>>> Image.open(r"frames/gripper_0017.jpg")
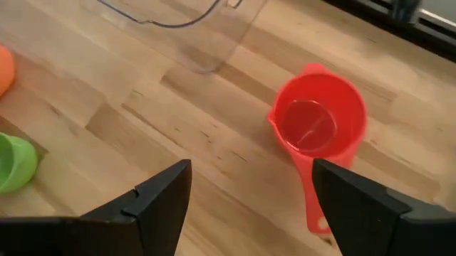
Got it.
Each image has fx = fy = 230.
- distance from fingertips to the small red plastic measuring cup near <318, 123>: 6.3 in.
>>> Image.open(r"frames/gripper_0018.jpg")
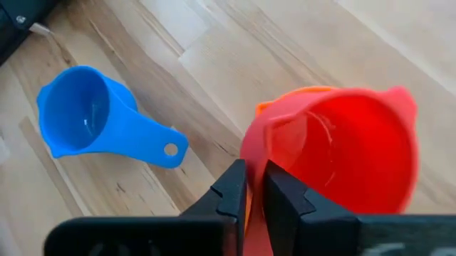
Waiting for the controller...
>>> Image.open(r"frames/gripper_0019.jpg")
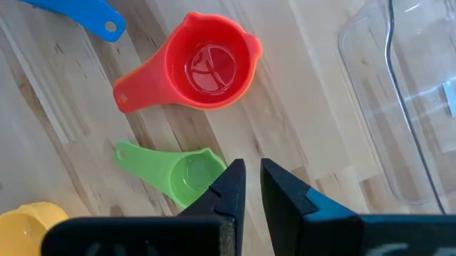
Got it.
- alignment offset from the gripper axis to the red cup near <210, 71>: 1.4 in left; 1.0 in up.
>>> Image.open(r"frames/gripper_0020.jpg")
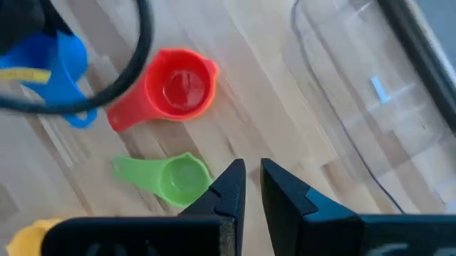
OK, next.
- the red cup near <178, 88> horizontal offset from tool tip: 3.3 in left.
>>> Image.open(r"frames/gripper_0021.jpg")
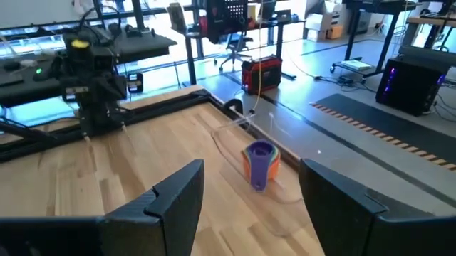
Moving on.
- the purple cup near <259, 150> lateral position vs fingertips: 2.0 in right.
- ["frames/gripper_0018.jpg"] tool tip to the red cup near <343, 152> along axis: 1.3 in.
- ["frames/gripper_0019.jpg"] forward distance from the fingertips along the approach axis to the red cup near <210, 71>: 6.4 in.
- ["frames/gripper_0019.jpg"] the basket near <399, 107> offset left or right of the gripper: 7.1 in right.
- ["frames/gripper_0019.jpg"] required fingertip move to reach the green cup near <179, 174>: 2.7 in left; 3.2 in down; 5.0 in forward.
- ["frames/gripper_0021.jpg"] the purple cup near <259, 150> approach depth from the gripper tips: 14.7 in.
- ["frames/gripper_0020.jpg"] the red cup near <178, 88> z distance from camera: 12.3 in.
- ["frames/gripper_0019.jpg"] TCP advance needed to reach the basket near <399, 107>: 6.2 in.
